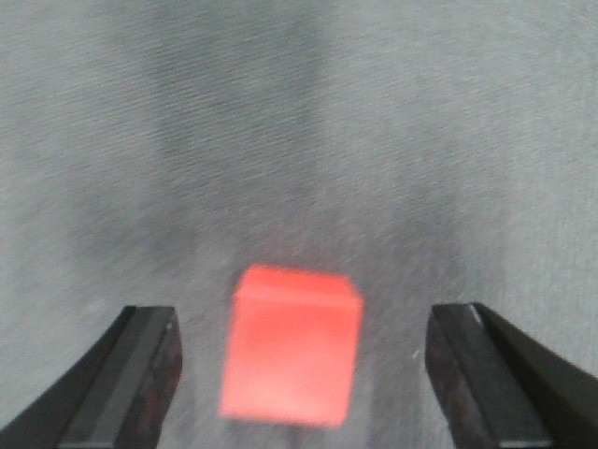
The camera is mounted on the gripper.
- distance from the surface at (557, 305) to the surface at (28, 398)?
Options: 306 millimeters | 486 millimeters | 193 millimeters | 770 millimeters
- 193 millimeters
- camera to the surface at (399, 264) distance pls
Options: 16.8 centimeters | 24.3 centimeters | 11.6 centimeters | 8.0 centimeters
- 16.8 centimeters
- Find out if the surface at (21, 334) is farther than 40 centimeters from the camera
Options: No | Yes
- No
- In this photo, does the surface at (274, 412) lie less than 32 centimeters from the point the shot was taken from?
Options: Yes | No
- Yes
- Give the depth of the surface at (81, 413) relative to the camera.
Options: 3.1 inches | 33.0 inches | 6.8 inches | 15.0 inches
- 3.1 inches
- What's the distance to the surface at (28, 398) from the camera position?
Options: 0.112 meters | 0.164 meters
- 0.164 meters
